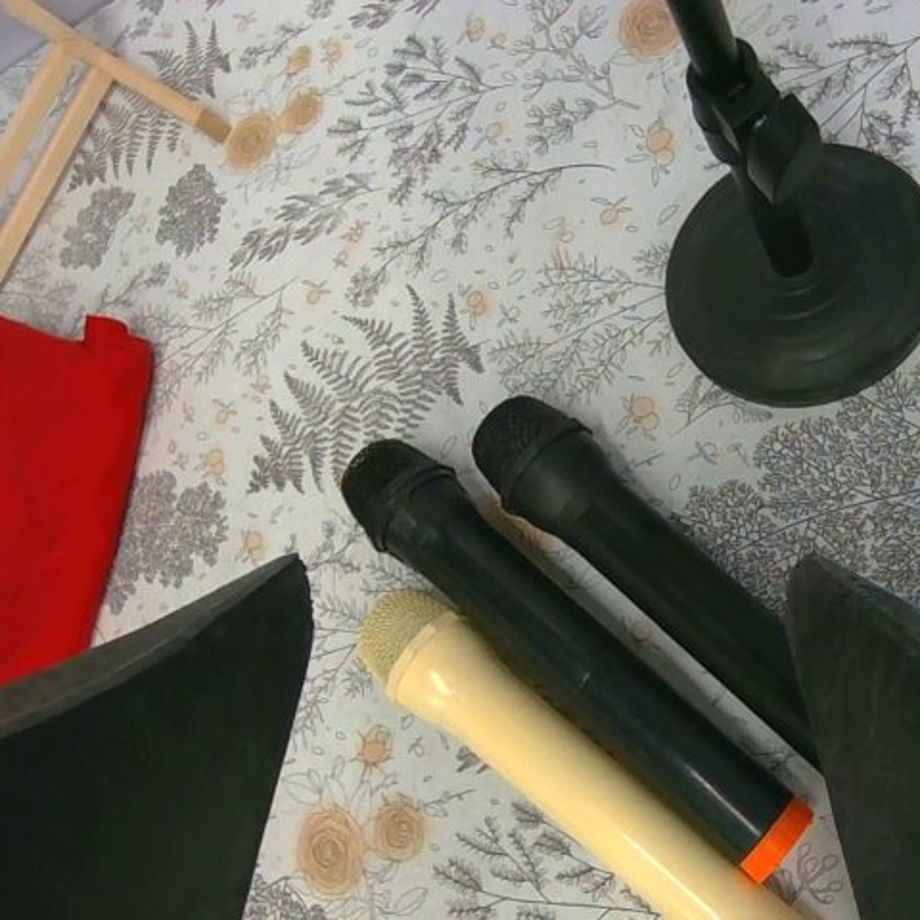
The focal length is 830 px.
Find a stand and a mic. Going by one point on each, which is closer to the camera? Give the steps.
Stand: at (805, 259), depth ≈ 32.2 cm
Mic: at (405, 497), depth ≈ 36.0 cm
Depths: 32.2 < 36.0
Closer: stand
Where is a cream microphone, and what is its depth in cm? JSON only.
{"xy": [434, 666], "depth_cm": 34.0}
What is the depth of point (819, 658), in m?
0.130
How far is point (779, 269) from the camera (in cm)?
33.0
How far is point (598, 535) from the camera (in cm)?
32.9
